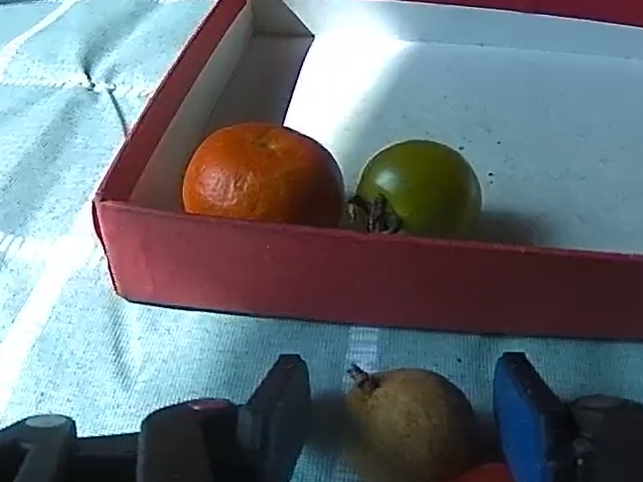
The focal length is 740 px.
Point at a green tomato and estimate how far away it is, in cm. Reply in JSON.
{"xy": [418, 187], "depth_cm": 19.6}
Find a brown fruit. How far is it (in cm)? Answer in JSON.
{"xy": [412, 433], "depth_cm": 13.7}
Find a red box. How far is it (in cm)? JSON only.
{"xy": [562, 88], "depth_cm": 30.8}
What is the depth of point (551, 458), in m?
0.096
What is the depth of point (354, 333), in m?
0.191
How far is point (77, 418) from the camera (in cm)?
15.8
